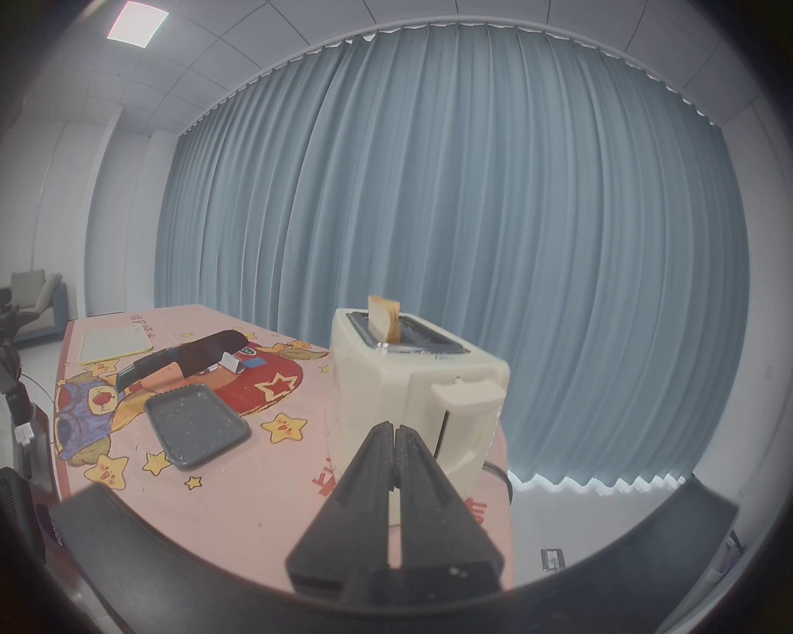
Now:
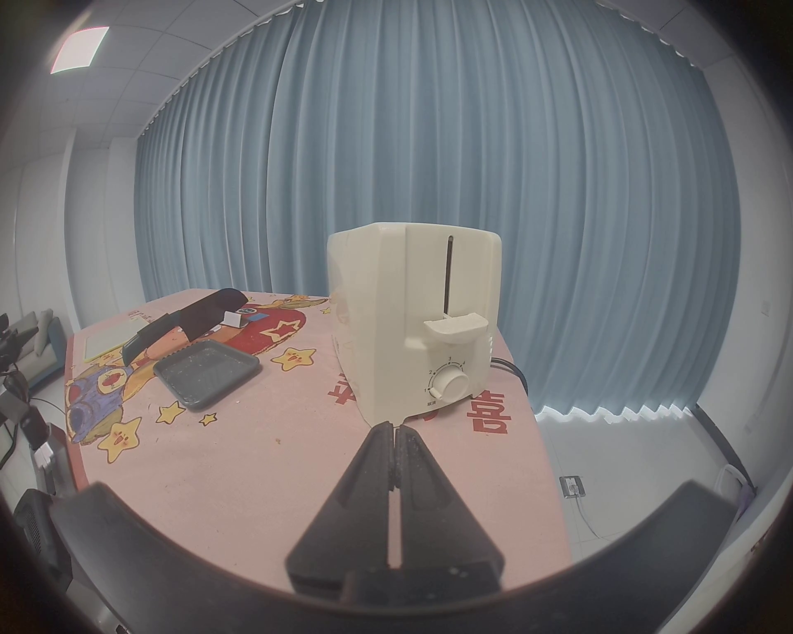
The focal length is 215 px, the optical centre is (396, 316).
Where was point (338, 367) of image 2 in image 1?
[326, 450]
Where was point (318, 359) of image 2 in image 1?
[308, 434]
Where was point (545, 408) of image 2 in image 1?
[536, 476]
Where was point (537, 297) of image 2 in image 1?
[540, 368]
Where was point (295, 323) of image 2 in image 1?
[291, 380]
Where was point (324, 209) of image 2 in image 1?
[341, 251]
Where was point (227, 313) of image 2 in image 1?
[225, 355]
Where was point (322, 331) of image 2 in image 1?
[316, 396]
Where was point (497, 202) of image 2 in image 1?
[510, 269]
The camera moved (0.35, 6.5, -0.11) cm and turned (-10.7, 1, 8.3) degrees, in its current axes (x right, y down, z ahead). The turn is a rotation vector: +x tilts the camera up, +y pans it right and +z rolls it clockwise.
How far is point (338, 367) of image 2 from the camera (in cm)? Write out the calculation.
Same point in image 1: (326, 450)
Lens distortion: too large to triangulate
Depth by eye ≈ 25.6 cm
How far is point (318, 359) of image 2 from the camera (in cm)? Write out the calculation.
Same point in image 1: (308, 434)
Lens distortion: too large to triangulate
Depth by eye ≈ 27.2 cm
